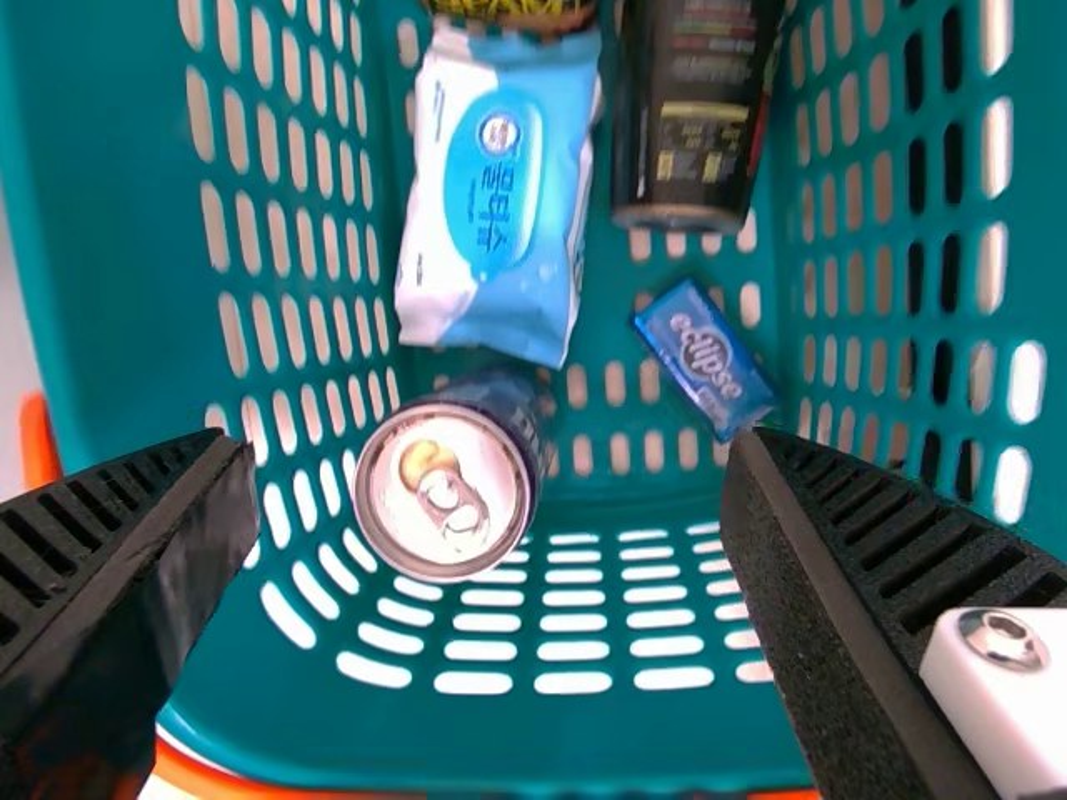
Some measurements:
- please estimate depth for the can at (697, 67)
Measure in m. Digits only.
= 0.257
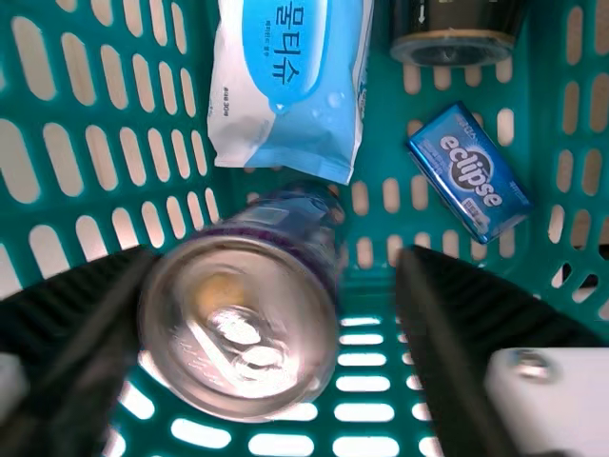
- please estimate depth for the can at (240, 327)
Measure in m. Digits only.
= 0.103
